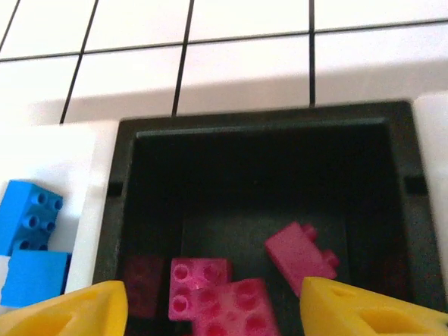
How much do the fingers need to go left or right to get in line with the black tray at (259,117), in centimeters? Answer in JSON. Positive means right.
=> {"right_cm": 2.0}
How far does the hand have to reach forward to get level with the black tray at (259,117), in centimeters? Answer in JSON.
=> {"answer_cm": 5.4}
